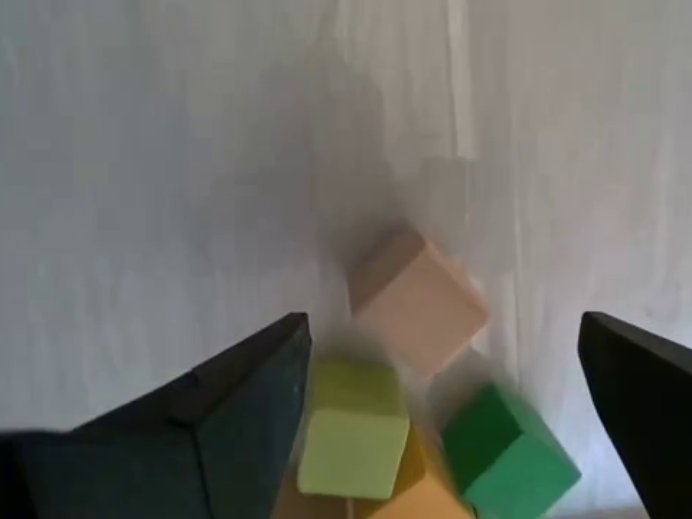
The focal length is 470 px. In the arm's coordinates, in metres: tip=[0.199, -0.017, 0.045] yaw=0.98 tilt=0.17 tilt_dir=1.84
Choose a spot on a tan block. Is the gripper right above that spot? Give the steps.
Tan block: at (418, 304)
Spot straight below the gripper: (421, 305)
Error right in the image ≈ -0.001 m
Error up in the image ≈ -0.001 m
Image right, in the arm's axes = (cos(yaw), sin(yaw)) = (cos(0.98), sin(0.98)) = (0.557, 0.830)
Image up, in the arm's axes = (-sin(yaw), cos(yaw)) = (-0.830, 0.557)
Move = error right * image right + error up * image up = -0.001 * (0.557, 0.830) + (-0.001) * (-0.830, 0.557) = (0.000, -0.001) m
Goal = tip + move = (0.199, -0.017) + (0.000, -0.001) = (0.199, -0.018) m
Length of the move = sqrt(0.000^2 + (-0.001)^2) = 0.001 m
Lined up (within 0.02 m)? 0.001 < 0.02, so yes
